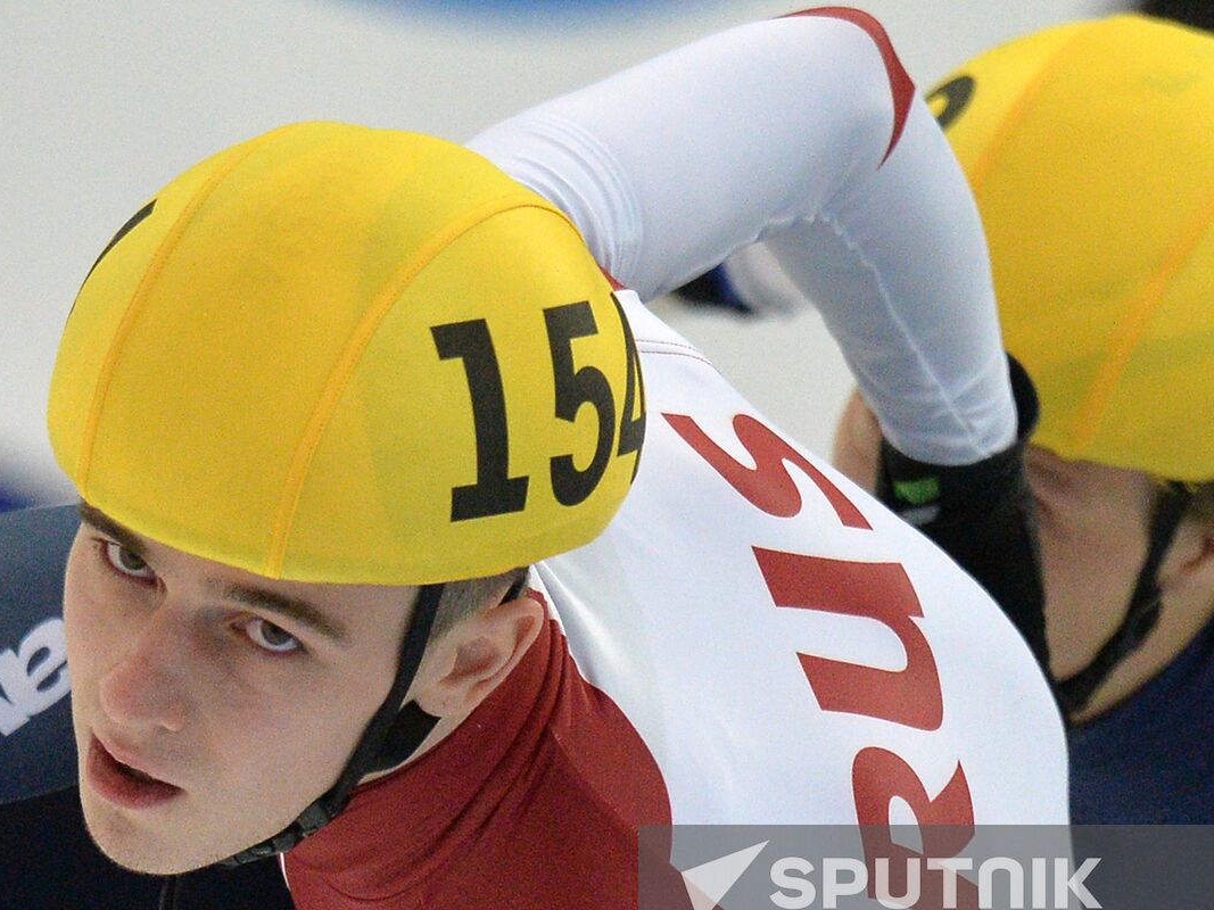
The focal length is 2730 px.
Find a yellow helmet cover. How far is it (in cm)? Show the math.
Location: (349, 366)
Edge pixels: (63, 342), (641, 386)
Size in the image = sqrt((641 - 63)^2 + (386 - 342)^2) = 580 px
Physical size: about 26.0 cm
Depth = focal length * physical size / size in the image = 2730 * 26.0 / 580 = 122.4 cm
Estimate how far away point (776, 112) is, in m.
1.639
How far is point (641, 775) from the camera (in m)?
1.406
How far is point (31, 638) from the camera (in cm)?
168.4
